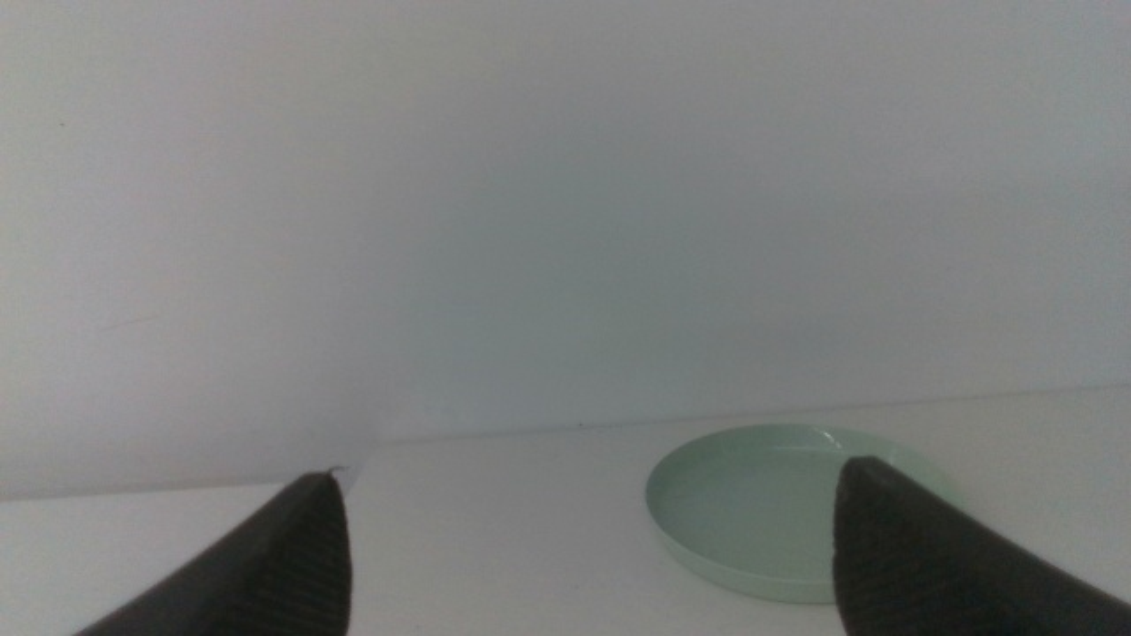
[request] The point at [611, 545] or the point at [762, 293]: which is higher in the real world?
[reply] the point at [762, 293]
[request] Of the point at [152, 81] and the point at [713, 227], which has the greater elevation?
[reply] the point at [152, 81]
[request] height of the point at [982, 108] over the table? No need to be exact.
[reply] 227 millimetres
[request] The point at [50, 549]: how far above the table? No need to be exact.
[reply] 0 millimetres
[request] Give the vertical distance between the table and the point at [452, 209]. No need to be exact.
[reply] 193 millimetres
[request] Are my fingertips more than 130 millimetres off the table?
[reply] yes
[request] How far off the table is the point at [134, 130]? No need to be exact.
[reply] 274 millimetres
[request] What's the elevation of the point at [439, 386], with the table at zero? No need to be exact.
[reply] 51 millimetres
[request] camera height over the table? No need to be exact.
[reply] 277 millimetres
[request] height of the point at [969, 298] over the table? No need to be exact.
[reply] 84 millimetres
